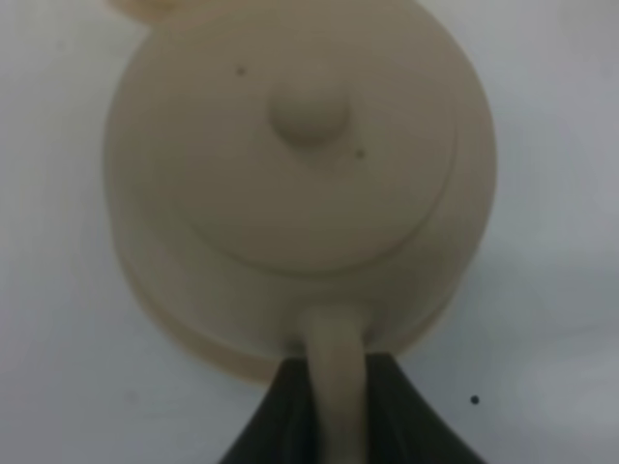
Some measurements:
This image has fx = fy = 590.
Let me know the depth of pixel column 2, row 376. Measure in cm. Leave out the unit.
18.0

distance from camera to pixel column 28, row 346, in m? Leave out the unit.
0.182

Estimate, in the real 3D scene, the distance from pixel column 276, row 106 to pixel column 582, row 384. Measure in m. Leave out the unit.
0.154

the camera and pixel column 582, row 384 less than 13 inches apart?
Yes.

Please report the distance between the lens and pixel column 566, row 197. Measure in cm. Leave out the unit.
22.3

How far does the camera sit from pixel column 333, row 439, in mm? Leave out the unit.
103

